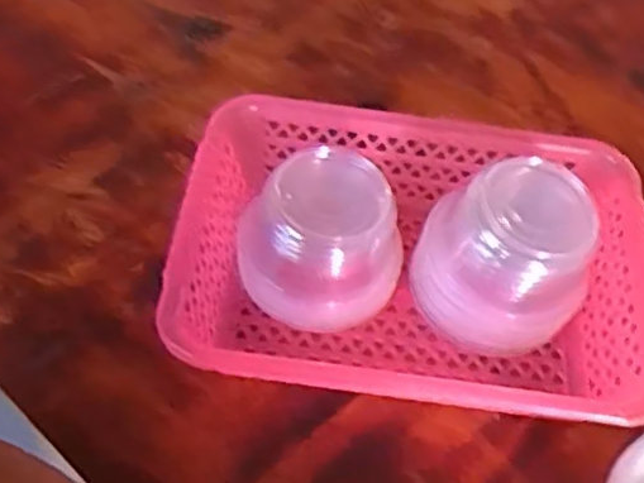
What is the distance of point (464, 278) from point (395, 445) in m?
0.121

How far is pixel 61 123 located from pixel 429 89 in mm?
322

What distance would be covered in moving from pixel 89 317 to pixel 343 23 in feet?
1.150

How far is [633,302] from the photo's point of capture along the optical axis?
49.6 centimetres

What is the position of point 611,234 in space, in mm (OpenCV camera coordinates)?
(204, -5, 540)

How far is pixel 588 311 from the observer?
0.534m

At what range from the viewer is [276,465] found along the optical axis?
48.5 cm

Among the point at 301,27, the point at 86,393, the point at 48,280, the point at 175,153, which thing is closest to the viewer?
the point at 86,393

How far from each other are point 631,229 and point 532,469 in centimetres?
17.9

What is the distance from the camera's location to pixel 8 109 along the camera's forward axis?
2.100 ft

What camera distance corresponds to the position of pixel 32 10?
706mm

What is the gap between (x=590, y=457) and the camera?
507 millimetres

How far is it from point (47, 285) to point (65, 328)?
4.4 cm

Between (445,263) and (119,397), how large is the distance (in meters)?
0.238

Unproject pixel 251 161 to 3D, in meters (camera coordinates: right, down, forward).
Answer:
(-0.054, -0.062, 0.586)

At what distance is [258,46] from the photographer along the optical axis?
708 mm

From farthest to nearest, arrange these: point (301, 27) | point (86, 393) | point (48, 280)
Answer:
1. point (301, 27)
2. point (48, 280)
3. point (86, 393)

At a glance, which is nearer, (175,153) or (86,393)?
(86,393)

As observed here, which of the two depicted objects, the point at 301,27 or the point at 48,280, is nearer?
the point at 48,280

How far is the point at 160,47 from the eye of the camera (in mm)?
696

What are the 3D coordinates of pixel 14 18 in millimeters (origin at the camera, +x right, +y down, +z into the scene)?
(-281, -204, 698)

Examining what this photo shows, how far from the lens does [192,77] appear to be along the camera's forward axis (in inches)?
26.99

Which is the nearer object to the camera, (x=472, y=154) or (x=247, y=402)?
(x=247, y=402)
